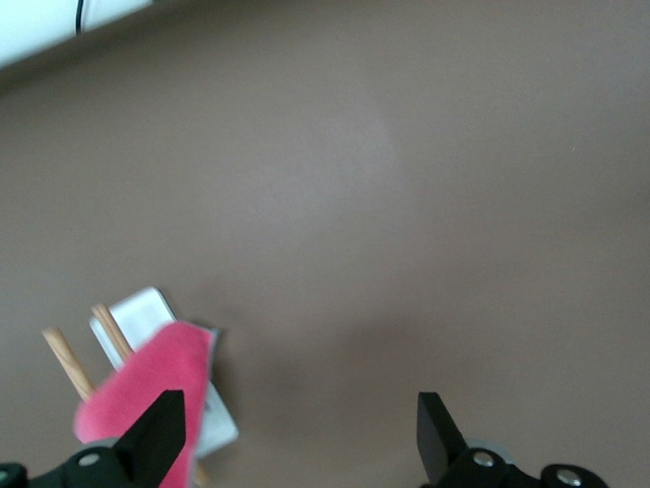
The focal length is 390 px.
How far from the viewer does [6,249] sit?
53.8 cm

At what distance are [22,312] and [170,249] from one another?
225 millimetres

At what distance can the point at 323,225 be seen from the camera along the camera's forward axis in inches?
21.30

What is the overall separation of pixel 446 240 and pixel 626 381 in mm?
332

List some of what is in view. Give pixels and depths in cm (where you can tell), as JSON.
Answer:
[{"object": "towel", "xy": [142, 391]}, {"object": "rack", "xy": [136, 311], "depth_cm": 54.0}]

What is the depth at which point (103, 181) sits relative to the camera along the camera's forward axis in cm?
53.4

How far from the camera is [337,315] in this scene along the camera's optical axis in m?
0.548

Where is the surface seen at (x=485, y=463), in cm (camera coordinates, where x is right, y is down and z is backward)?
(4.1, 5.5, -10.0)

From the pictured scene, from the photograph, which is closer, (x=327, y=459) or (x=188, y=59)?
(x=188, y=59)

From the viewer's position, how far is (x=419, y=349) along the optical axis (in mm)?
553

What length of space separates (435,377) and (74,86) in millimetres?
636

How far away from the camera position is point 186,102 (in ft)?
1.735

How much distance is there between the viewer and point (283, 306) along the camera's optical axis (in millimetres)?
547

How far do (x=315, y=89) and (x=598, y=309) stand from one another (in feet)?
1.643

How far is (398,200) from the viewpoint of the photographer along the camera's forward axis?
0.540m

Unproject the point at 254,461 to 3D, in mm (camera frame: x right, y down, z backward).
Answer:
(-105, 304, -559)
